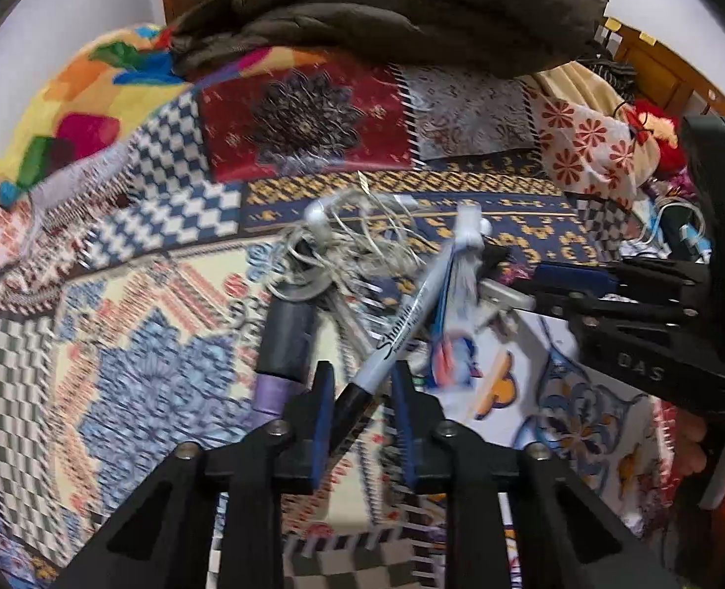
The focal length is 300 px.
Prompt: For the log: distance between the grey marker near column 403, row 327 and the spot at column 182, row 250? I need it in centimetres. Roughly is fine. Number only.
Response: 15

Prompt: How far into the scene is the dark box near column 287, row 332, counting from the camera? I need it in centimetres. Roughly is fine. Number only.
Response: 13

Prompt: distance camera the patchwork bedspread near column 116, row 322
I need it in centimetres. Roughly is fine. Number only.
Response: 15

